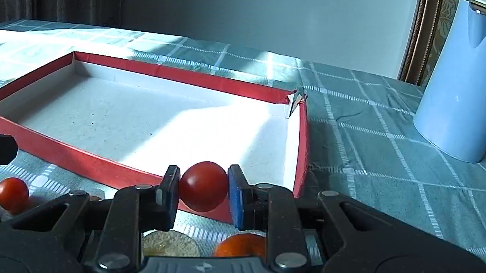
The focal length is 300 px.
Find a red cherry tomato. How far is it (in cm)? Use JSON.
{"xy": [204, 187], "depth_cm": 12.5}
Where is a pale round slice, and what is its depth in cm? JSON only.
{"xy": [170, 244], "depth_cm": 15.7}
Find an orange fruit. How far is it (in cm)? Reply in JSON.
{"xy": [240, 246], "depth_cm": 16.0}
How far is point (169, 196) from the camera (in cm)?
9.9
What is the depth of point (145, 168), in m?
0.257
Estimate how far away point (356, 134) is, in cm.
35.1
